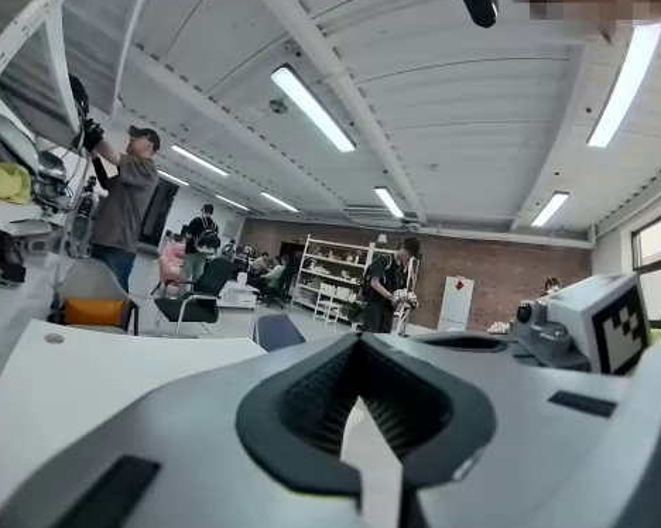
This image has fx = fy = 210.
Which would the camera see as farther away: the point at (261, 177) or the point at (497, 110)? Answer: point at (261, 177)
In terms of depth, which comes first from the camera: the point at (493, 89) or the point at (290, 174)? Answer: point at (493, 89)
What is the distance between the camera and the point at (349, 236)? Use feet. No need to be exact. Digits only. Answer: 17
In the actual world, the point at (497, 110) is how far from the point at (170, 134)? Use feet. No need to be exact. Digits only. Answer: 18
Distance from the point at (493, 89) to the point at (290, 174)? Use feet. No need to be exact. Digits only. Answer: 12
